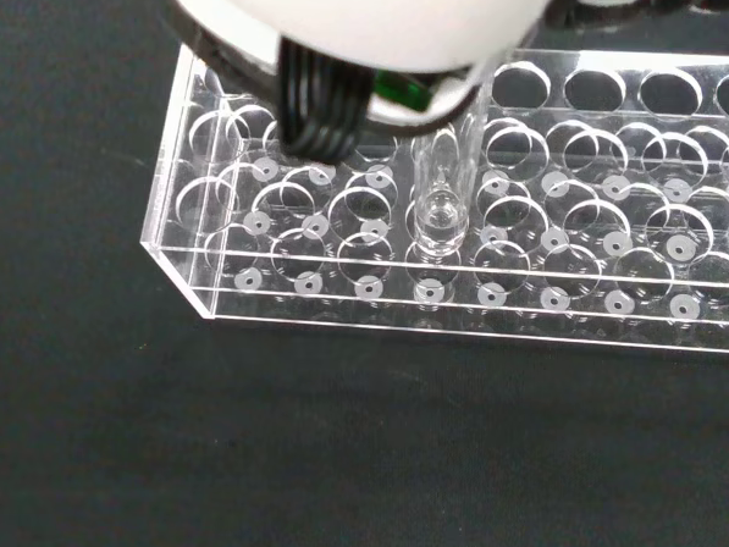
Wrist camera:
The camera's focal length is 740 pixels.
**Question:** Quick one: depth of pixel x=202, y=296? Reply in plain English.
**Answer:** The scene depth at pixel x=202, y=296 is 0.272 m.

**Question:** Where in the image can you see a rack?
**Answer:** x=467, y=260

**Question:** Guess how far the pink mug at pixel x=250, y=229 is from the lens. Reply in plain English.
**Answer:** I can't answer that: there isn't a pink mug in the photo.

